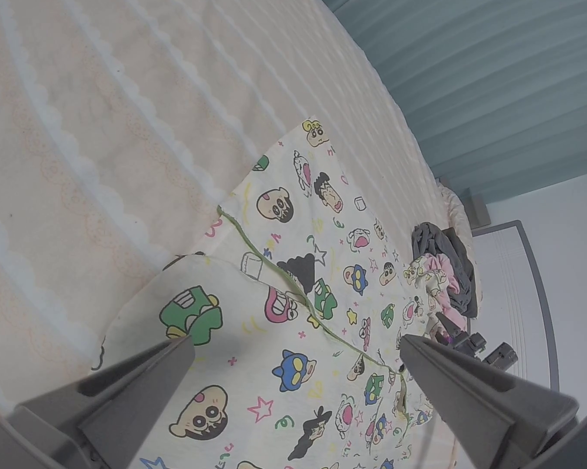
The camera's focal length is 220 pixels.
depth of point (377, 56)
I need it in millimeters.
Approximately 1073 millimeters.

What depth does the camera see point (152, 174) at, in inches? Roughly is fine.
The camera is 6 inches from point (152, 174).

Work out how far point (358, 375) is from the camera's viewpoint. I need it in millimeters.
The depth is 271 millimeters.

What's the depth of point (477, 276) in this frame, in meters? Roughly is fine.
The camera is 0.95 meters from point (477, 276).

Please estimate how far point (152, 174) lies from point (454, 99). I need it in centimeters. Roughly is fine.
Estimated: 162 centimeters.

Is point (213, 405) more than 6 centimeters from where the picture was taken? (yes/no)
yes

